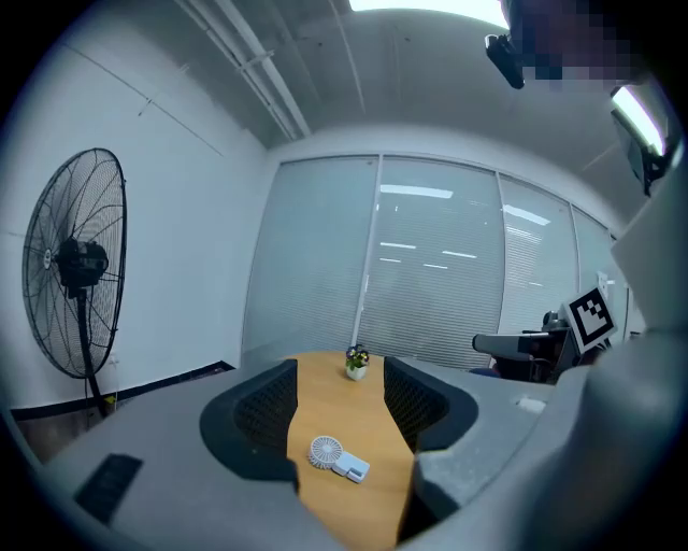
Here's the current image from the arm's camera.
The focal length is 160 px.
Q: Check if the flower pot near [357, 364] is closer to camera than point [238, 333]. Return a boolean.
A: true
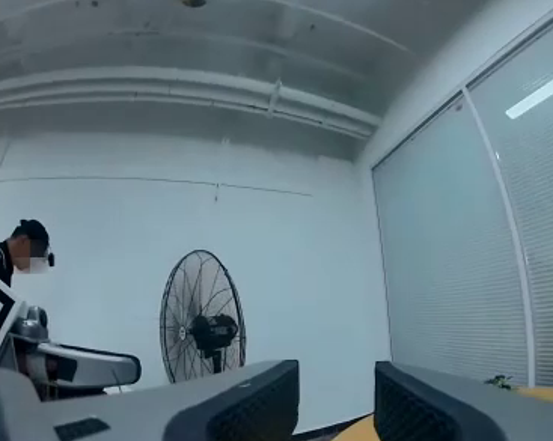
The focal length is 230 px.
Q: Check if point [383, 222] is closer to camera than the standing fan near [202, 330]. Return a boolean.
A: false
